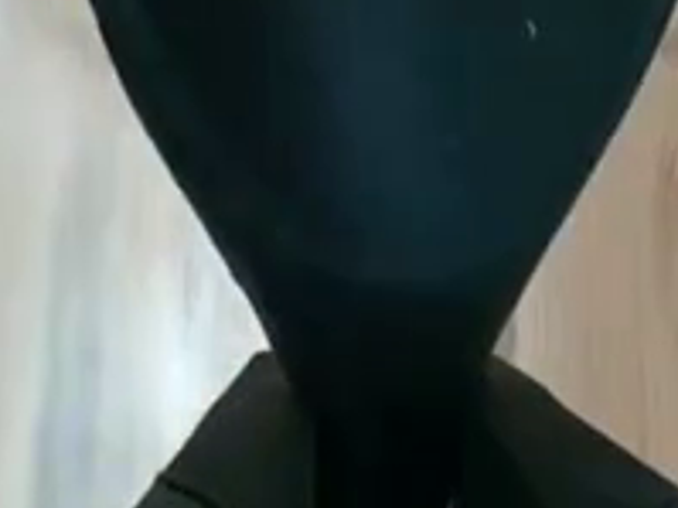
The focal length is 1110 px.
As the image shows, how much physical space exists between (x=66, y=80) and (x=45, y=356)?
54 mm

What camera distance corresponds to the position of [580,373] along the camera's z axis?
19.5cm

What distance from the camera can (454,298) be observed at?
9.0 cm

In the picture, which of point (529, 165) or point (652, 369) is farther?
point (652, 369)

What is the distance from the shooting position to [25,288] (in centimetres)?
20.9

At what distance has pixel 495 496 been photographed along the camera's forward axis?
0.08 meters

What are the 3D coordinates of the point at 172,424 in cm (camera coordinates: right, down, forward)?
(-3.1, 3.1, 20.2)

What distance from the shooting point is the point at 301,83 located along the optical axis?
0.09 metres

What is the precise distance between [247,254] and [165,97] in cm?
1.4

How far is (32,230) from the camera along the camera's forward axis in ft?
0.69

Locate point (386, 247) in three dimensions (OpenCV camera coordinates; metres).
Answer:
(0.004, -0.001, 0.088)

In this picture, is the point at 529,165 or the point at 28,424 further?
the point at 28,424

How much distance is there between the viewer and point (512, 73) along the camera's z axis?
0.09 meters

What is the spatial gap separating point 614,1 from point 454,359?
3.3 cm

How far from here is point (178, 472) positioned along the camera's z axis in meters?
0.08

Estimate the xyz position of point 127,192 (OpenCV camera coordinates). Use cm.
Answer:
(-4.0, -1.2, 20.9)

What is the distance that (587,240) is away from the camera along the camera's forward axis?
198 mm

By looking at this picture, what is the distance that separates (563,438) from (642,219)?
0.394 feet

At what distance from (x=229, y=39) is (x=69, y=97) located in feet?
0.45

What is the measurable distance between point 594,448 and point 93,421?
13.7 centimetres
